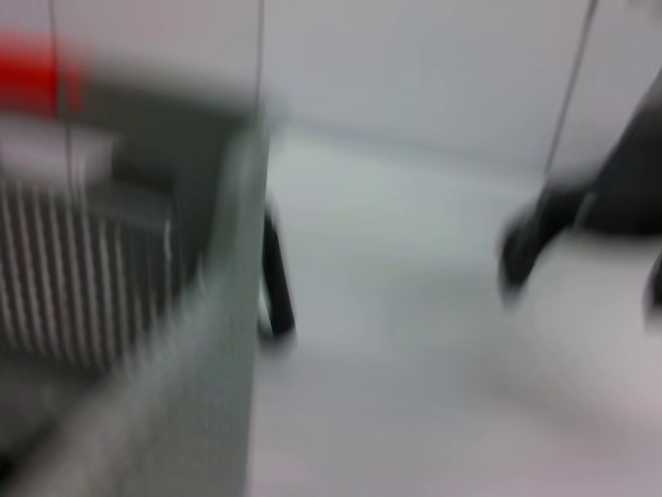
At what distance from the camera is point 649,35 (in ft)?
2.264

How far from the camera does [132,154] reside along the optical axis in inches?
12.34

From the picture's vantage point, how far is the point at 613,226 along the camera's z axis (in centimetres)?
33.5

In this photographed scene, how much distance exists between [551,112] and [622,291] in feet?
0.909

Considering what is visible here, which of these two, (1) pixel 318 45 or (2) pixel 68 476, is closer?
(2) pixel 68 476

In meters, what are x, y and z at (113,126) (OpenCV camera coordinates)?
(-0.103, -0.062, 0.311)

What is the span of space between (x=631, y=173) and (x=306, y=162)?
0.504 metres

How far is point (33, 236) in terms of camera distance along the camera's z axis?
0.358 meters

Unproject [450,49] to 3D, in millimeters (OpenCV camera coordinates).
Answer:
(151, -243, 756)

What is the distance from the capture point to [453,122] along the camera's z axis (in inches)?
31.32

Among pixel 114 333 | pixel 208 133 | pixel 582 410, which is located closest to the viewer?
pixel 208 133

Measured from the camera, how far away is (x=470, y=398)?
0.430 metres

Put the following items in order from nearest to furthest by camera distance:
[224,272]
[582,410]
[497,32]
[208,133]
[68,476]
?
[68,476], [224,272], [208,133], [582,410], [497,32]

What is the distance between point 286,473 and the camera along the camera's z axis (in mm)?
367

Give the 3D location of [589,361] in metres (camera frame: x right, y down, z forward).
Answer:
(0.198, 0.081, 0.474)

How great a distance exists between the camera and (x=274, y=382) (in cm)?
43.1

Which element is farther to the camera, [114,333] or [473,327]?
[473,327]

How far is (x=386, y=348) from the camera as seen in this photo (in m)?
0.470

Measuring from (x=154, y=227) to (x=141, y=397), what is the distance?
16.3cm

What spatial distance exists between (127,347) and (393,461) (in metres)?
0.171

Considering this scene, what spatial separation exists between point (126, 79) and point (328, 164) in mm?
495

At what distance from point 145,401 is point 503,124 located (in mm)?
688

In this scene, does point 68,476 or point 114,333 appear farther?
point 114,333
